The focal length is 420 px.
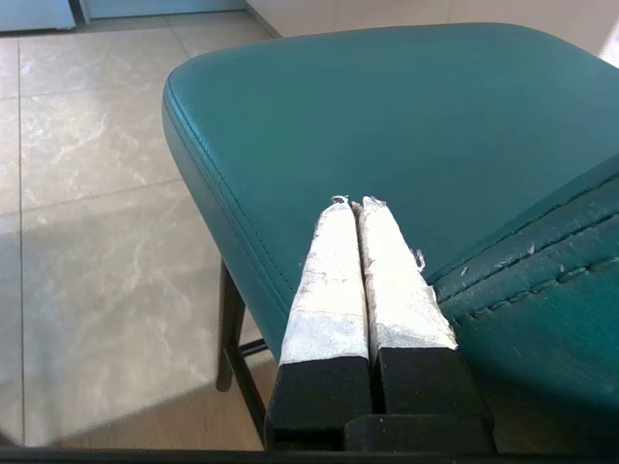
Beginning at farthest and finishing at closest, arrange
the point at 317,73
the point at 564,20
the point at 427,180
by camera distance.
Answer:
the point at 564,20, the point at 317,73, the point at 427,180

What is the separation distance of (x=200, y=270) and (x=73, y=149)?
1.997 ft

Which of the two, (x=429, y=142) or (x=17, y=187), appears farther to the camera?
(x=17, y=187)

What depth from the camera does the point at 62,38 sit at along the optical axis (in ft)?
5.677

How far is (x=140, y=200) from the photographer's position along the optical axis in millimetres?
1096

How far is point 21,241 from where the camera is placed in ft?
3.162

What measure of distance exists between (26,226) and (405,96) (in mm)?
1008

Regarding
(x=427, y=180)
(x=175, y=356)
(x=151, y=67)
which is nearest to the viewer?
(x=427, y=180)

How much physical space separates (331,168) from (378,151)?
0.037 m

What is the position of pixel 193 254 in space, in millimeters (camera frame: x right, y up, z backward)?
(-270, -53, -981)

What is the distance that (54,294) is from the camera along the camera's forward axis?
872 millimetres

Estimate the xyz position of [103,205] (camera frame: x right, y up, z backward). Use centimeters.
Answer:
(-52.3, 6.6, -106.9)

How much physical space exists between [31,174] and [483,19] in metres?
1.160

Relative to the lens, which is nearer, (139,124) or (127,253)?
(127,253)

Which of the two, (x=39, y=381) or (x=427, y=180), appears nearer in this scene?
(x=427, y=180)

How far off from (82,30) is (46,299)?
1.431 m

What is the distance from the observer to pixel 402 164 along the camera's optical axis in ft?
0.841

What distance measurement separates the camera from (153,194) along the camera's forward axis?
111.7cm

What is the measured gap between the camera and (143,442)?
0.683 meters

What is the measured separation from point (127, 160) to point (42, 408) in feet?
2.330

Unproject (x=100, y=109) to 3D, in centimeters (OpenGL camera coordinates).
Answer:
(-68.6, 40.1, -138.2)

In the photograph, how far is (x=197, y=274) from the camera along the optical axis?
94.2cm

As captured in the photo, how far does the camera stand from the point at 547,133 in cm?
30.7
